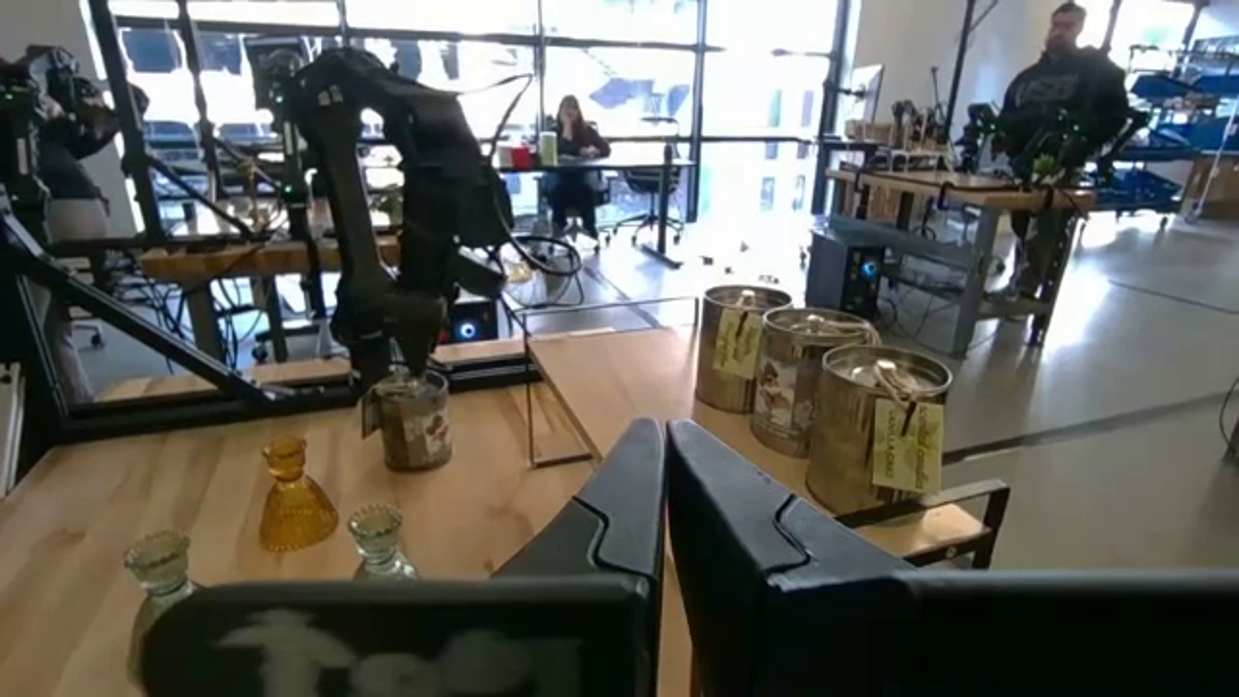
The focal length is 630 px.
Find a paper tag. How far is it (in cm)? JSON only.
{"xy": [905, 461], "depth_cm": 35.1}
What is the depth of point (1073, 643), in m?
0.035
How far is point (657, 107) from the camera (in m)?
4.544
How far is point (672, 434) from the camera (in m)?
0.099
